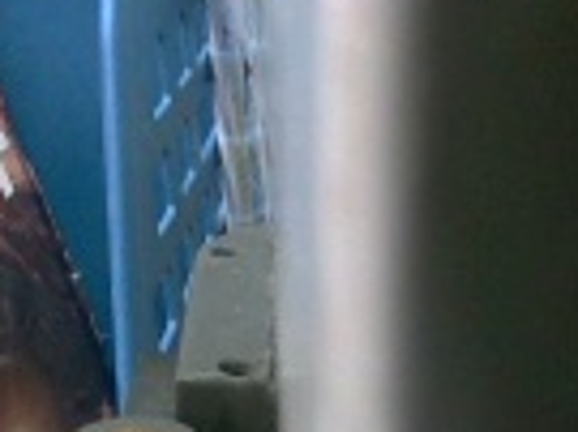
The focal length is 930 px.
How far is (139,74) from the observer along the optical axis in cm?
14.5

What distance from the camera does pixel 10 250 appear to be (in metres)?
0.208

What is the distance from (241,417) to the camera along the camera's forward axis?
0.290 ft

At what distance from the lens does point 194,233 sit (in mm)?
176

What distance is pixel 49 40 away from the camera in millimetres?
222

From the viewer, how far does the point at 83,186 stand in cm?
23.8

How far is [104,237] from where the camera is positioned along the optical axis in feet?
0.800

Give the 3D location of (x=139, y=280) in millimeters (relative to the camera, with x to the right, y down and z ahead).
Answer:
(-23, 10, 142)

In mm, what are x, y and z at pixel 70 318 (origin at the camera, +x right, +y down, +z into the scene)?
(-55, 26, 232)

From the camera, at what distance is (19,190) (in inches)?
8.69

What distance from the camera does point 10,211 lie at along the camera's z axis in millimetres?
213
